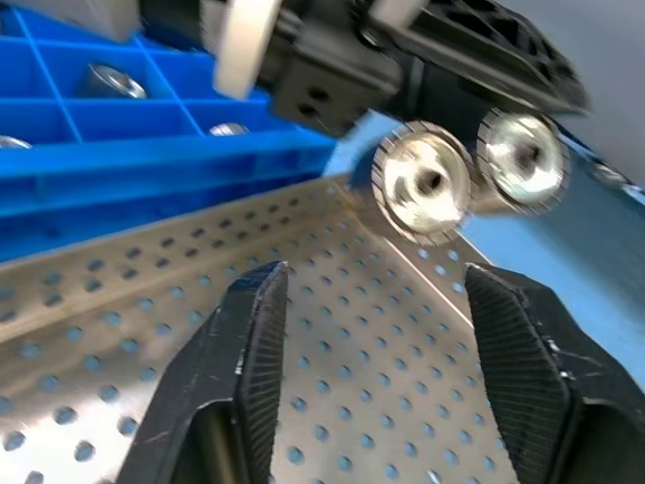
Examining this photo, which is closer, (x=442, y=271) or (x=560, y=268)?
(x=442, y=271)

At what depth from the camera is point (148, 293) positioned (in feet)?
0.61

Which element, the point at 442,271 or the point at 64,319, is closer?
the point at 64,319

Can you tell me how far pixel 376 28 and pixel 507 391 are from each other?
91 mm

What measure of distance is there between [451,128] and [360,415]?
4.85 inches

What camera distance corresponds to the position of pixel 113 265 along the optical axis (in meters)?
0.18

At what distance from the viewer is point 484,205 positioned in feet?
0.51

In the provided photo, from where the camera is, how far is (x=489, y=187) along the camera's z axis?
0.484 feet

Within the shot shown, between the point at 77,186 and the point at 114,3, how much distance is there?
76 millimetres

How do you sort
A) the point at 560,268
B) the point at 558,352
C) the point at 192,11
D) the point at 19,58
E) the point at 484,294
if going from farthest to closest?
the point at 560,268 > the point at 19,58 > the point at 192,11 > the point at 484,294 > the point at 558,352

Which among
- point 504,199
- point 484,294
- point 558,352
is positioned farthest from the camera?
point 504,199

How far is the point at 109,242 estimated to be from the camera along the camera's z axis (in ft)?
0.56

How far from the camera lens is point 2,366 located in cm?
14.9

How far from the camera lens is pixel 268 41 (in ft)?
0.35

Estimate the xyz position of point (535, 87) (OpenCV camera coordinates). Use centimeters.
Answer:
(6.4, -4.7, 12.9)

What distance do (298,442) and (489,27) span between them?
0.16 m

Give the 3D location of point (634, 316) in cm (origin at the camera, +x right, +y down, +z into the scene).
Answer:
(24.2, 5.8, 33.2)

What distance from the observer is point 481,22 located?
0.12 metres

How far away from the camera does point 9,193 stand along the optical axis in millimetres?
146

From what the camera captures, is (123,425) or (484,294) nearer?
(484,294)

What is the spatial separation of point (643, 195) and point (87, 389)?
1.957ft

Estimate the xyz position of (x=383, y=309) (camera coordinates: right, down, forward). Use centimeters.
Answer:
(3.3, 3.6, 23.4)

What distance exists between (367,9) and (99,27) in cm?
7.0
